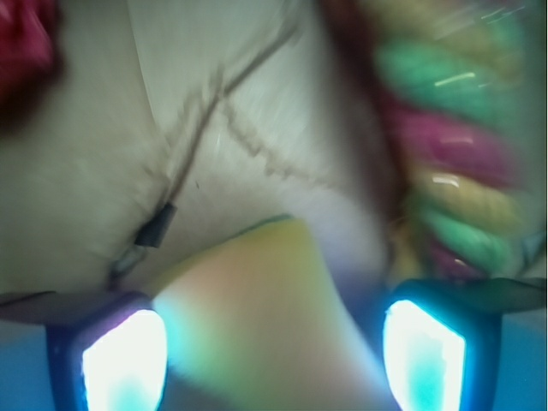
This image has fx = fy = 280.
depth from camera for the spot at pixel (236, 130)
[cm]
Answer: Approximately 8.4 centimetres.
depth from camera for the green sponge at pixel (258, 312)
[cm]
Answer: Approximately 8.6 centimetres.
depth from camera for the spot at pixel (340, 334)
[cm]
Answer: Approximately 8.6 centimetres.
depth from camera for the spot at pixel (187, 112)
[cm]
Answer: Approximately 8.2 centimetres.
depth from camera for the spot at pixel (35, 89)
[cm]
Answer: Approximately 7.7 centimetres.
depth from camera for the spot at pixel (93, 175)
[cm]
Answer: Approximately 8.1 centimetres.
